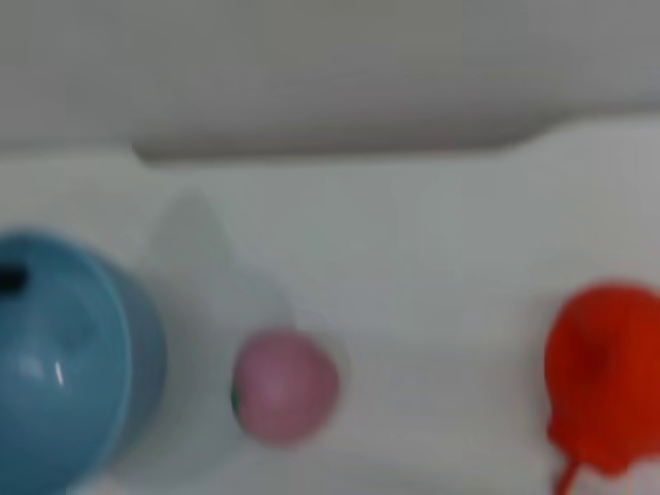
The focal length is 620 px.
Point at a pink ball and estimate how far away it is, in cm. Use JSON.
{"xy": [285, 392], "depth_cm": 32.7}
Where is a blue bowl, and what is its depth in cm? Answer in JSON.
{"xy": [84, 351], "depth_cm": 40.5}
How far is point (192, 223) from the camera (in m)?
0.494
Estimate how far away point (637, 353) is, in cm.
27.7
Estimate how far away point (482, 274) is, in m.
0.374
